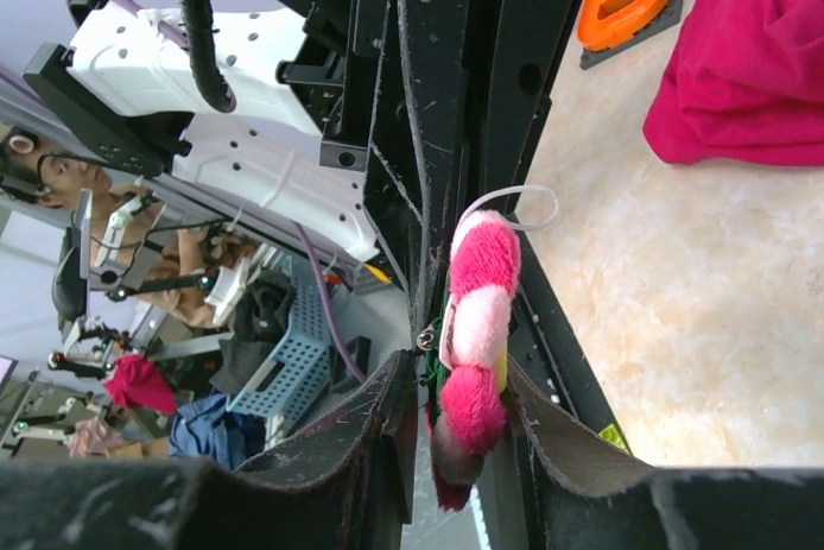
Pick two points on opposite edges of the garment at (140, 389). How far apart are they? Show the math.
Physical size ≈ 22.5 cm
Edges: (138, 406), (146, 360)
Size in pixels = √((146 − 138)² + (406 − 360)²) = 47 px
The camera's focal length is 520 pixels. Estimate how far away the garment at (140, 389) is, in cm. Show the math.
Depth = focal length × physical size ÷ size in pixels = 520 × 22.5 ÷ 47 = 248.9 cm
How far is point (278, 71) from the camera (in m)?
0.291
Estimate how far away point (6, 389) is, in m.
2.976
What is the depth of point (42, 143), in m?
0.701
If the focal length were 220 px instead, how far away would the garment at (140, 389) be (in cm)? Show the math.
Depth = focal length × physical size ÷ size in pixels = 220 × 22.5 ÷ 47 = 105.3 cm
